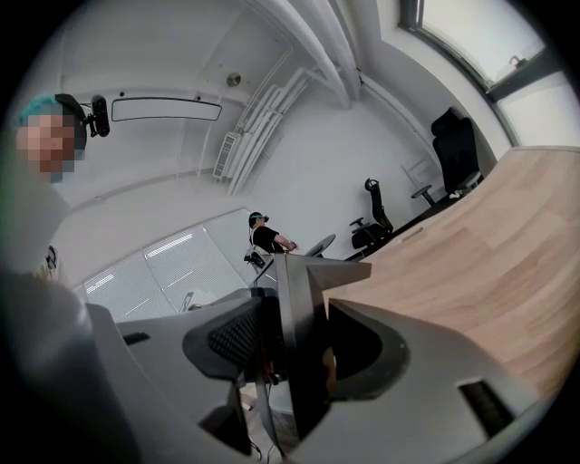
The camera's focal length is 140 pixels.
Operator: What's the depth of point (214,165) in this frame? No need to be exact. Don't use digits.
Robot: nine feet
Operator: What's the depth of point (320,147) in this frame? No need to be exact. Don't use digits.
Robot: seven feet
Operator: What's the depth of point (383,228) in this frame? No need to be exact. Don't use digits.
Robot: five feet
